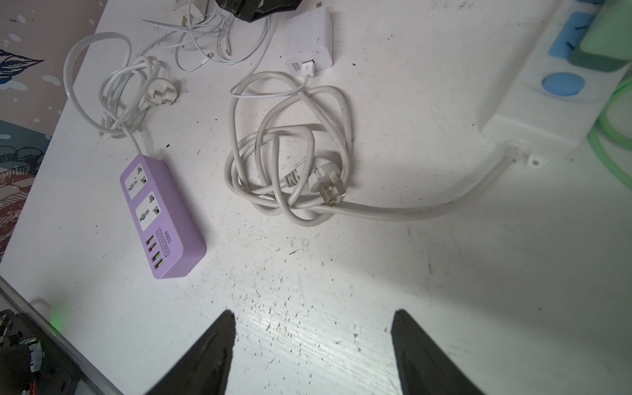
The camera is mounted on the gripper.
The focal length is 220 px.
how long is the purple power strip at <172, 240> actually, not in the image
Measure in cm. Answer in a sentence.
The length of the purple power strip at <172, 240> is about 16.2 cm.

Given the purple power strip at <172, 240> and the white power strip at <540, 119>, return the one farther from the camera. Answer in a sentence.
Checking the purple power strip at <172, 240> against the white power strip at <540, 119>, the farther from the camera turns out to be the purple power strip.

